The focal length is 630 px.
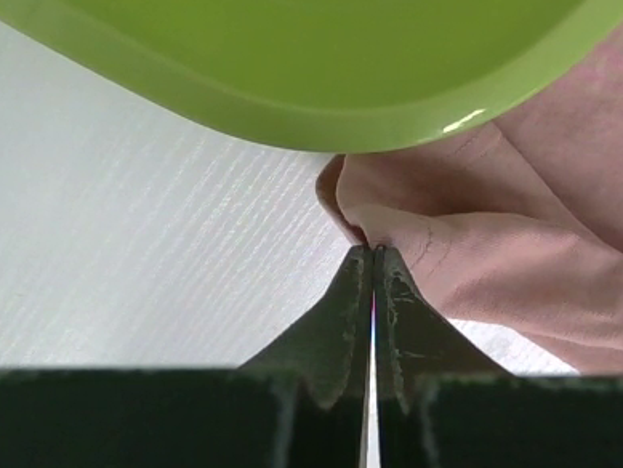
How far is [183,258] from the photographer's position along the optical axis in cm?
21.1

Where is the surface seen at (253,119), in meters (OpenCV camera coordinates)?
(-0.010, -0.020, 0.108)

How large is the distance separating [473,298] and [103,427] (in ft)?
0.583

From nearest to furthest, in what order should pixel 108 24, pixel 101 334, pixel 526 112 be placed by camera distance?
pixel 108 24 < pixel 526 112 < pixel 101 334

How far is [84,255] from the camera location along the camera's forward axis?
0.689ft

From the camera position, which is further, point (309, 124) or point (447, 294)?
point (447, 294)

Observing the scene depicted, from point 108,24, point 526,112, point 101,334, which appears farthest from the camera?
point 101,334

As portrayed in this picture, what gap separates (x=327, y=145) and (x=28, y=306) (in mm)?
148

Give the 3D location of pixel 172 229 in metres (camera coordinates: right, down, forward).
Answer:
(-0.044, -0.002, 0.207)

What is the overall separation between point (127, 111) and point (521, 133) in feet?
0.398

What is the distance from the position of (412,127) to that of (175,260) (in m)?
0.121

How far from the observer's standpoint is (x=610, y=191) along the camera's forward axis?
201 millimetres

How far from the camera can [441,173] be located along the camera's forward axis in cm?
19.2

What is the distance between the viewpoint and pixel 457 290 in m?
0.199

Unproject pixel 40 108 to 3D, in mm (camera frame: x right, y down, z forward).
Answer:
(-79, -37, 190)

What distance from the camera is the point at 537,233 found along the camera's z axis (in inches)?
7.57

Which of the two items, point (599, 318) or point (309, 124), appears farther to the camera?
point (599, 318)

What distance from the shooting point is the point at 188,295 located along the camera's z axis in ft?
0.711

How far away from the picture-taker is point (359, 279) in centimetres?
12.0

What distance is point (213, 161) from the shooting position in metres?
0.198

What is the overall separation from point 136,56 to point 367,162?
99 mm

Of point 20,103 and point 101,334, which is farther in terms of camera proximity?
point 101,334

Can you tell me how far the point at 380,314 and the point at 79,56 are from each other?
0.209 ft
